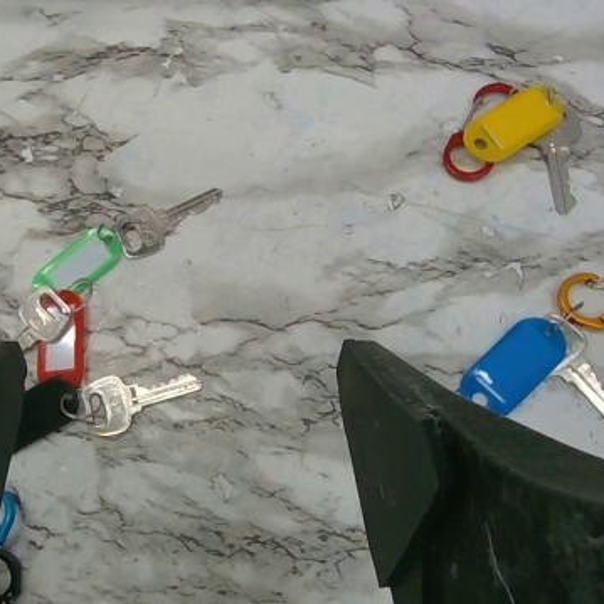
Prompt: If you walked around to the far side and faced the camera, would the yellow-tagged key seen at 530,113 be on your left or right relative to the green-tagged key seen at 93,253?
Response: Left.

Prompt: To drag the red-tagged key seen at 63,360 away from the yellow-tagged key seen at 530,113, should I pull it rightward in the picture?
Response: No.

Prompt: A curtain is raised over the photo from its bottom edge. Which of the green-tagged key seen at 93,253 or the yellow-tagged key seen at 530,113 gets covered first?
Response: The green-tagged key.

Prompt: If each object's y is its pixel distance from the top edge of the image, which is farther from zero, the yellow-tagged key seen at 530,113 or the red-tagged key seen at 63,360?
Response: The red-tagged key.

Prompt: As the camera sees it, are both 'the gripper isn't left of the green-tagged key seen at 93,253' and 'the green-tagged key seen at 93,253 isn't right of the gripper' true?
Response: Yes.

